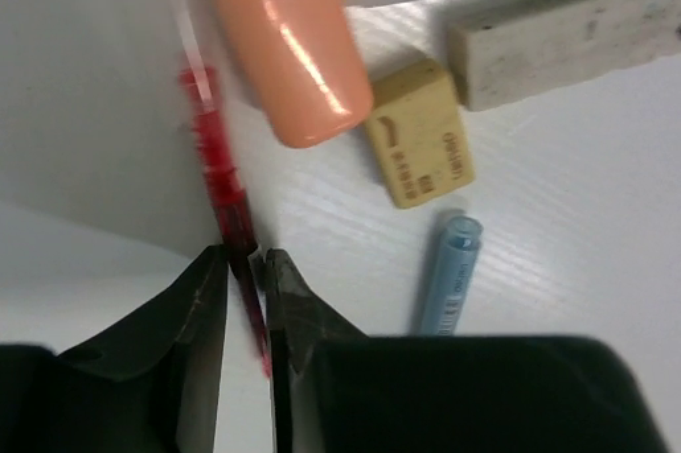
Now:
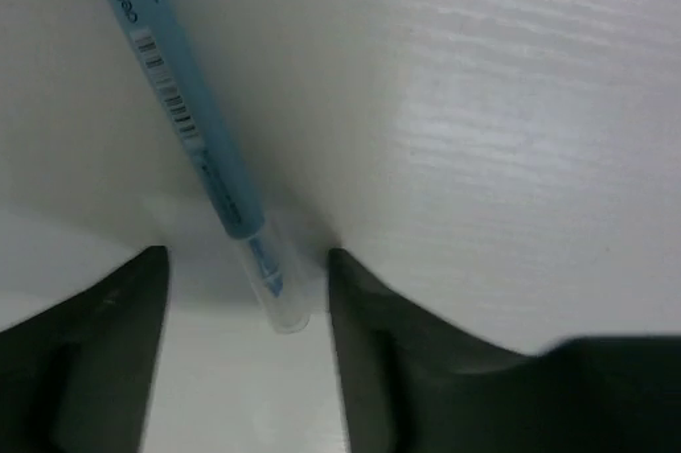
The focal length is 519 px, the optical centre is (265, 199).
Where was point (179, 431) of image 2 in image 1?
out of view
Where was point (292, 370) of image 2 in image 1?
out of view
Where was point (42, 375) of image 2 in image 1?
on the gripper
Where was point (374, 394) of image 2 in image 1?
on the gripper
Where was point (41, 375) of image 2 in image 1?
on the gripper
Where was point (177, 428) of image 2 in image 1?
out of view
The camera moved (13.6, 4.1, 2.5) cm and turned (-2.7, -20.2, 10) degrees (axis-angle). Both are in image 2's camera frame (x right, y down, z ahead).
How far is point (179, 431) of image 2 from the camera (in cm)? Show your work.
Same point in image 1: out of view, so can't triangulate
Depth ≈ 21.0 cm
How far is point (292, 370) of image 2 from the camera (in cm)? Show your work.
Same point in image 1: out of view, so can't triangulate
Depth ≈ 18.0 cm
